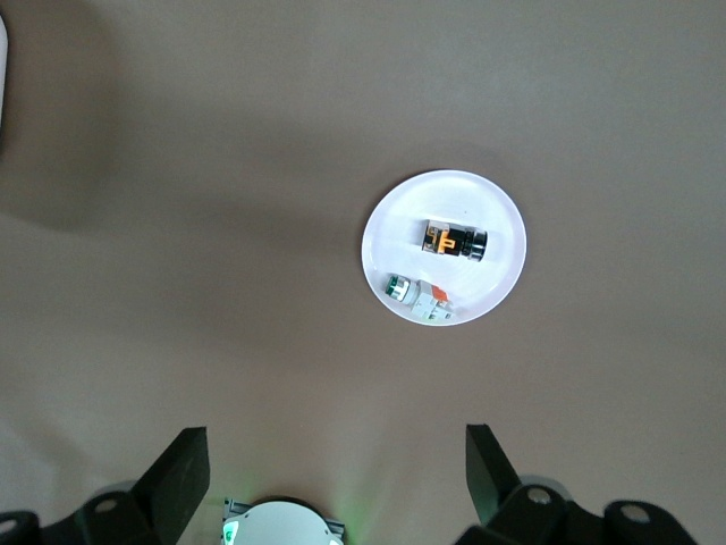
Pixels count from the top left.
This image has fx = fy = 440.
To line the gripper up with the plate at <459, 198>, it should move 0.12 m right and 0.11 m up.
The depth of the plate at <459, 198> is 0.49 m.
